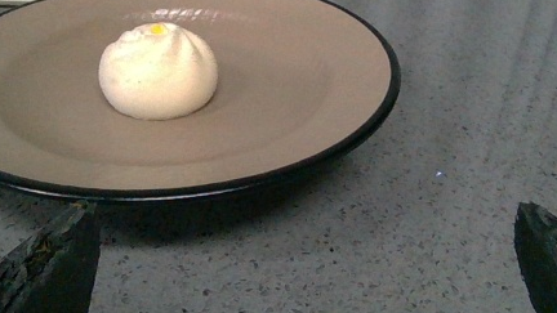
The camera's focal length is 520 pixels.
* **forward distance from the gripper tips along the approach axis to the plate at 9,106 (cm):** 13.0
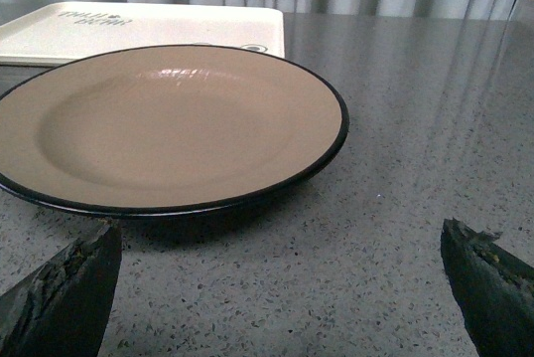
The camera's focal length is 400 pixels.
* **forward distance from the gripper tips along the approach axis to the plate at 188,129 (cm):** 17.6
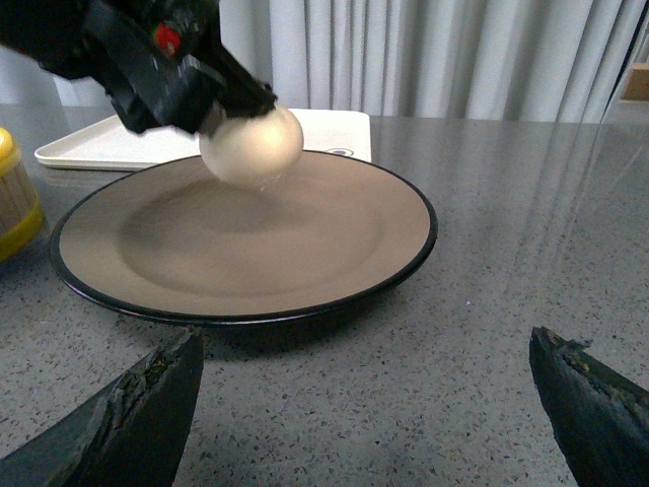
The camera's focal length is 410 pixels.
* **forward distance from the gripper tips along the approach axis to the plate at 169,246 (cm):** 15.4
